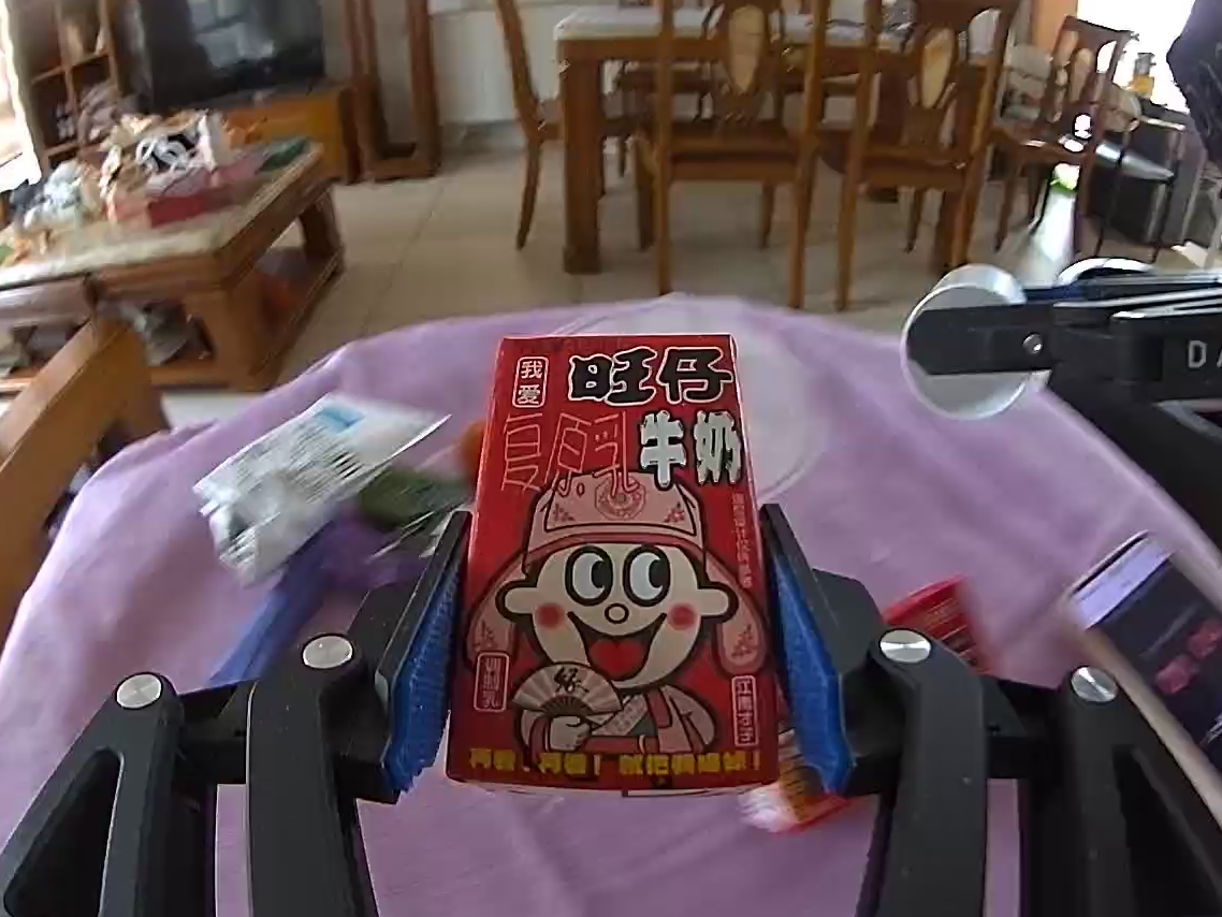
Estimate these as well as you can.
1. Please work out how wide the red milk carton is. Report lengths in inches. A rough figure will do.
Approximately 2 inches.
2. Identify whichever of the red milk carton and the purple tablecloth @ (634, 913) lies farther from the camera.
The purple tablecloth.
